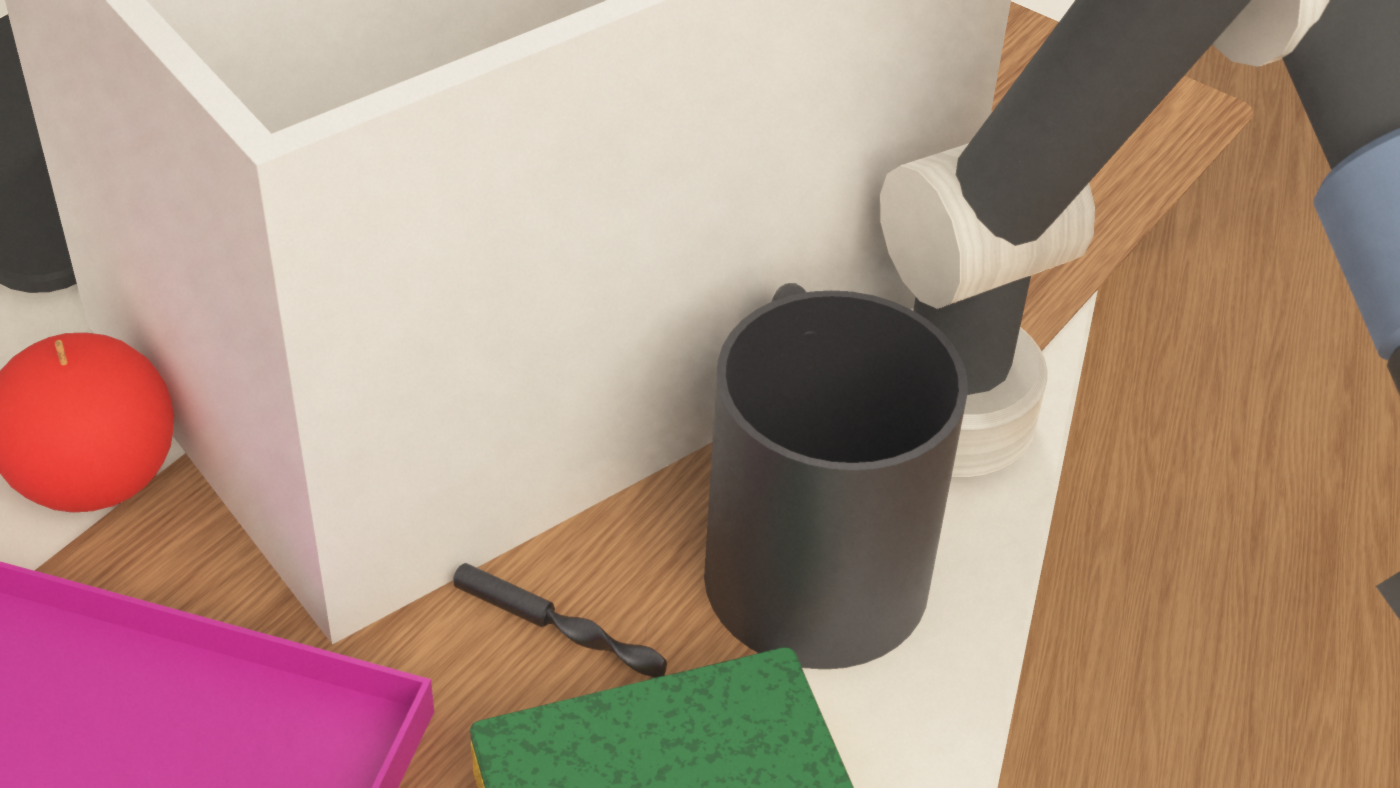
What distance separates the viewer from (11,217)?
84.9 centimetres

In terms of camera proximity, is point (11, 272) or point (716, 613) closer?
point (716, 613)

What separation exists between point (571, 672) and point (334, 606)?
0.283ft

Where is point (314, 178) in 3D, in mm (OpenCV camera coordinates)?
(-110, -62, 568)

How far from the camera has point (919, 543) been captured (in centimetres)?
67.9

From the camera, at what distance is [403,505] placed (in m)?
0.69

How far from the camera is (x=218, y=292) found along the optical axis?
0.64 meters

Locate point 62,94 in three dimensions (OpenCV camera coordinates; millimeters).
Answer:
(-222, -104, 693)

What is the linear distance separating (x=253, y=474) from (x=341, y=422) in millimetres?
75

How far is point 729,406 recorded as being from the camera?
2.137 feet

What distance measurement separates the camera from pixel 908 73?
717 mm

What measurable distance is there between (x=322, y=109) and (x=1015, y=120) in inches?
12.09

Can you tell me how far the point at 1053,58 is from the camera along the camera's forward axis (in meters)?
0.62

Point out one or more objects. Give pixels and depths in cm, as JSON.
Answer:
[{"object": "mug", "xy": [818, 521], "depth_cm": 65.3}]

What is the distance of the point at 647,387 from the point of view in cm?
73.5

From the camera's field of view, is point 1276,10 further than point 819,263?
No

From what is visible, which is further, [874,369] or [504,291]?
[874,369]

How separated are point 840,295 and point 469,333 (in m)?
0.13
